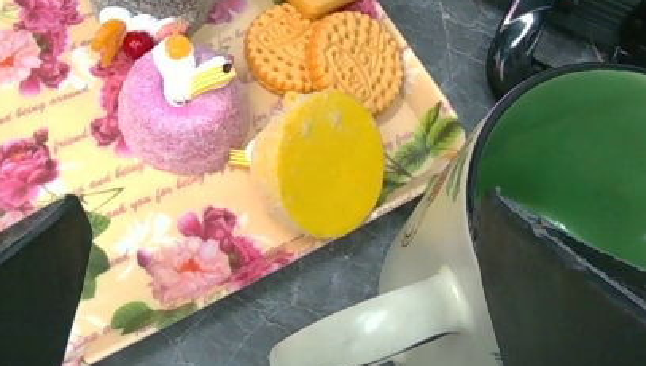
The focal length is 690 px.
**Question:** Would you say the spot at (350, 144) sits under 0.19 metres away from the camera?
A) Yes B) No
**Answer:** B

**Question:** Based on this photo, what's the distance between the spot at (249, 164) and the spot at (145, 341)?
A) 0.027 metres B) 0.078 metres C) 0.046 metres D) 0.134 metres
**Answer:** B

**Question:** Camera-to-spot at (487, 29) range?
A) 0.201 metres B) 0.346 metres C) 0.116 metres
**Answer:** B

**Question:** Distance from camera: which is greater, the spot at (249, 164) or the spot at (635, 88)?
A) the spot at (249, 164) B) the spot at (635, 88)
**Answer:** A

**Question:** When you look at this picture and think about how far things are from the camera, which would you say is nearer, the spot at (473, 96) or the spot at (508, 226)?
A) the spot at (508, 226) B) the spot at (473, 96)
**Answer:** A

